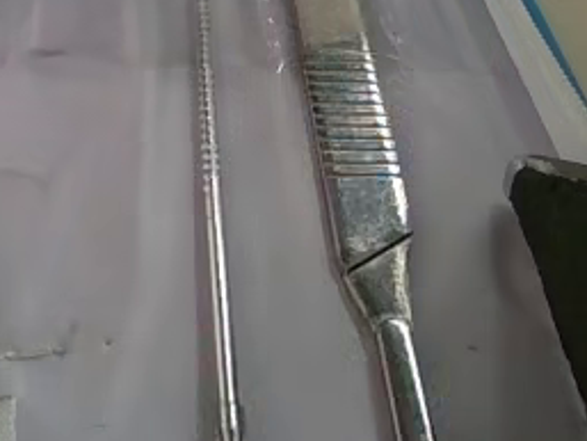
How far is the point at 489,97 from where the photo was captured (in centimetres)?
12.9

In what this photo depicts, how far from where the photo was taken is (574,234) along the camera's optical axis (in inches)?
3.61

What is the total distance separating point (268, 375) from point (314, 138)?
34 mm

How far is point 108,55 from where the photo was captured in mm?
122

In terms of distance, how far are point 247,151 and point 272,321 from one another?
0.95 inches

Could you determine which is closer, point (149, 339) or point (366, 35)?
point (149, 339)

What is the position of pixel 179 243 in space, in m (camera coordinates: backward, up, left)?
(-0.107, -0.003, 0.013)

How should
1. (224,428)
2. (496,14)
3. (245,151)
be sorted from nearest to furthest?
1. (224,428)
2. (245,151)
3. (496,14)

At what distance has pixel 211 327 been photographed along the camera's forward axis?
0.10m

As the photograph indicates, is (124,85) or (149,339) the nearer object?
(149,339)

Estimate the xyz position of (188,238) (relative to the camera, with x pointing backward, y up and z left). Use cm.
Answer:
(-10.7, -0.2, 1.2)

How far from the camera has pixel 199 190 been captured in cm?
11.2

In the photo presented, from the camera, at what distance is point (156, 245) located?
10.6 cm

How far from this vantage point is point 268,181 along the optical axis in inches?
4.50

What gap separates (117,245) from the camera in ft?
0.34

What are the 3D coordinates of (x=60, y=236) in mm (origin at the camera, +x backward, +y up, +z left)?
(-104, -2, 27)

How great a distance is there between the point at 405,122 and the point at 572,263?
0.123 ft

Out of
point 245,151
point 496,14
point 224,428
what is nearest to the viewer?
point 224,428

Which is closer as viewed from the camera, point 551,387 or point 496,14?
point 551,387

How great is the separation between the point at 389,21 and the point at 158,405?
2.72 inches

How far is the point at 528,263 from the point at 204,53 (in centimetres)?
5.0

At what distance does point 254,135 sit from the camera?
0.388 ft

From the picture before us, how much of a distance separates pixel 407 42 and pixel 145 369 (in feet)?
0.21
